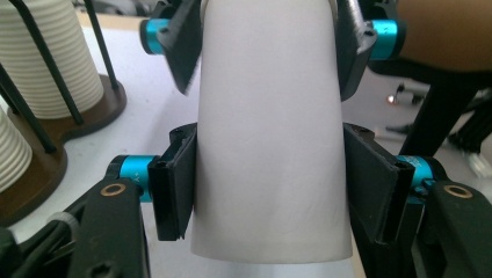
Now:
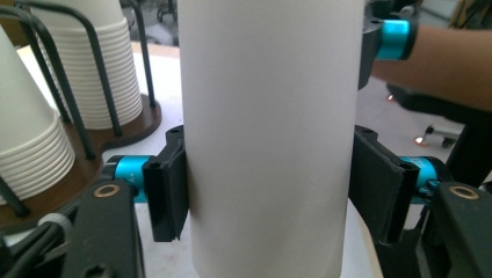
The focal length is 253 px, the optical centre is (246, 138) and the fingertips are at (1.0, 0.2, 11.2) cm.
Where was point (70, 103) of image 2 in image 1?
[12, 93]
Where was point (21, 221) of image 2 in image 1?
out of view
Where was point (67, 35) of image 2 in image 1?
out of view
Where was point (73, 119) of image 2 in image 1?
[21, 110]
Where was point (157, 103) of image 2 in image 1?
[119, 84]
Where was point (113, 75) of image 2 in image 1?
[61, 58]
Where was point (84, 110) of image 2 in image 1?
[31, 99]
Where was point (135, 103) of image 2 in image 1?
[94, 87]
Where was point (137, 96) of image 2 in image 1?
[96, 79]
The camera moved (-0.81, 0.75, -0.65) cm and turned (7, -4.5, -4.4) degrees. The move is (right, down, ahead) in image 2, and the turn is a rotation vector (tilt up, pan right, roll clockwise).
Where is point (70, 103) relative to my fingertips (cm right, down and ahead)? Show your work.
In image 1: (12, 93)
Lens distortion: small
Corrected for the turn = (12, 93) rotated by (-7, 4.5, 4.4) degrees = (53, 111)
Parallax in x = 53 − 70 = -17 px
Pixels from centre = 53 − 246 = -193 px
Depth = (focal length × move right − pixels from centre × move ahead) ÷ parallax = (253 × (-0.81) − (-193) × (-0.65)) ÷ (-17) = (-204.93 − 125.45) ÷ (-17) = -330.38 ÷ (-17) = 19.4 cm
Right of the camera ≈ -13.7 cm
Down from the camera ≈ -2.7 cm
From the fingertips = (right, down, depth) − fingertips = (-13.7, -2.7, 19.4) − (1.0, 0.2, 11.2) = (-14.7, -2.9, 8.2) cm
If I closed now, would that point be between the fingertips? no
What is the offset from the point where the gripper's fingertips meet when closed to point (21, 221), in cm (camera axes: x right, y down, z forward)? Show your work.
In image 1: out of view, so can't triangulate
Depth by eye ≈ 17.6 cm
Right of the camera ≈ -15.8 cm
Down from the camera ≈ 5.8 cm
From the fingertips = (right, down, depth) − fingertips = (-15.8, 5.8, 17.6) − (1.0, 0.2, 11.2) = (-16.8, 5.6, 6.4) cm
If I closed now, would that point be between the fingertips? no
